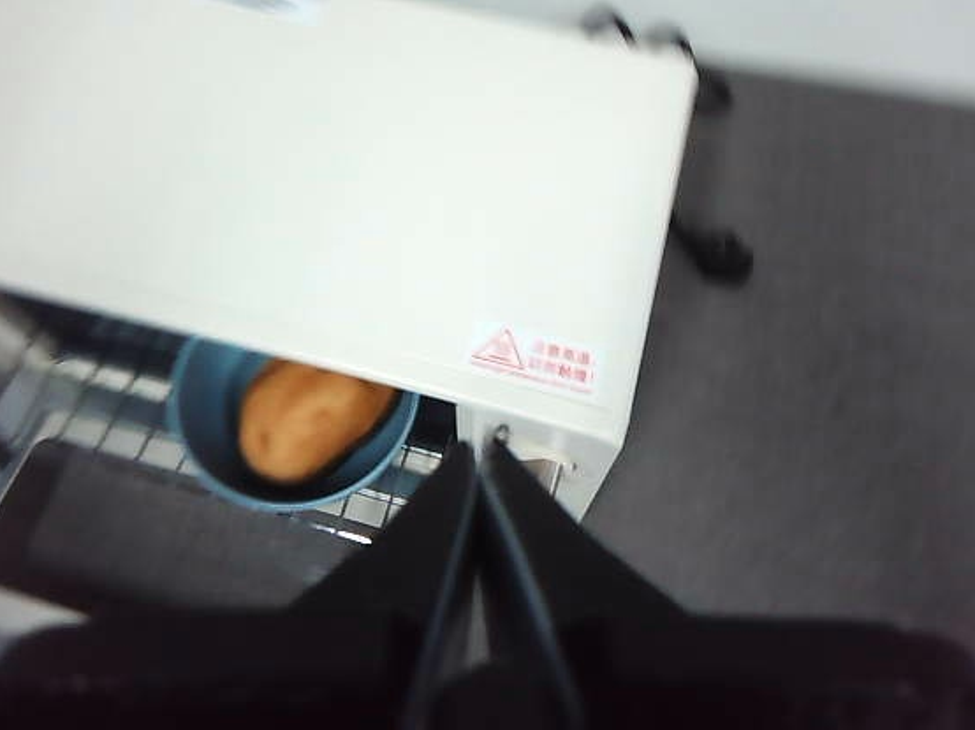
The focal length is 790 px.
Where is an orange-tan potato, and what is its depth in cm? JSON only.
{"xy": [310, 421], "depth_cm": 38.3}
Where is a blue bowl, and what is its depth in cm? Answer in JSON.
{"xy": [199, 414], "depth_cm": 38.9}
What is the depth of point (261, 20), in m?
0.377
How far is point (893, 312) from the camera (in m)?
0.565
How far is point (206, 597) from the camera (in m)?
0.472
